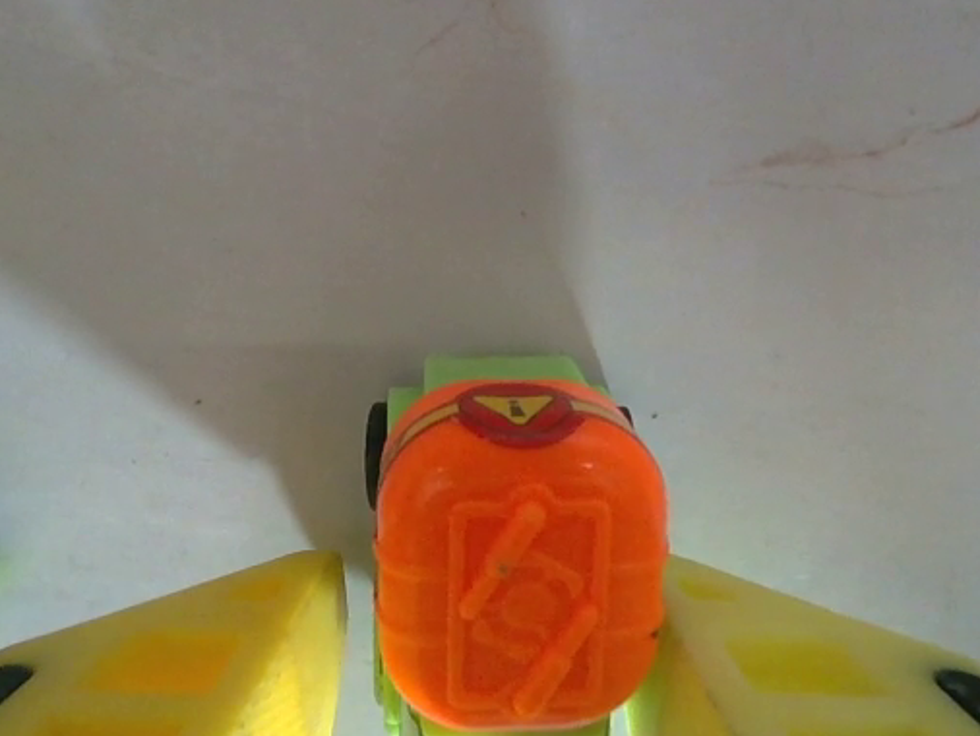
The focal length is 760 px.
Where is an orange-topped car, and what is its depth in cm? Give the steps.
Location: (520, 580)
Opposite edges: (520, 380), (520, 729)
Apparent size = 729 - 380 = 349 px
Physical size ~ 3.0 cm
Distance from the camera = focal length * physical size / apparent size = 760 * 3.0 / 349 = 6.5 cm
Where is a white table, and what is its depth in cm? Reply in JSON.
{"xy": [787, 86], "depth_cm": 8.6}
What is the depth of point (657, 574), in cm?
6.5
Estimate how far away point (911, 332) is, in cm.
9.1
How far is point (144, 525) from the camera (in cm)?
10.2
